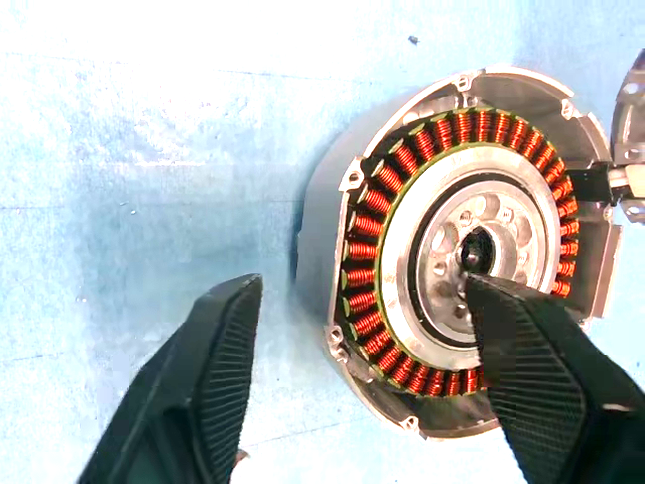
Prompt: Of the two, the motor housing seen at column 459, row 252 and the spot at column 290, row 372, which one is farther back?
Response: The spot at column 290, row 372

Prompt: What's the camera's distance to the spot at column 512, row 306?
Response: 79 millimeters

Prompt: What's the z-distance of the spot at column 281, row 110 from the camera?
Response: 119 millimeters

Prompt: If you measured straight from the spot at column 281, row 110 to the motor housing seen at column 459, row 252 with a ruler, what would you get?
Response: 66 millimeters

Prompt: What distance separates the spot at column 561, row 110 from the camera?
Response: 117 millimeters

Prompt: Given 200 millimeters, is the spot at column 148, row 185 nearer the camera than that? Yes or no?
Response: Yes

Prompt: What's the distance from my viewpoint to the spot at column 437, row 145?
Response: 104 millimeters

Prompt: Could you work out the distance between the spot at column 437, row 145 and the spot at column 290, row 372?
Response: 86 millimeters

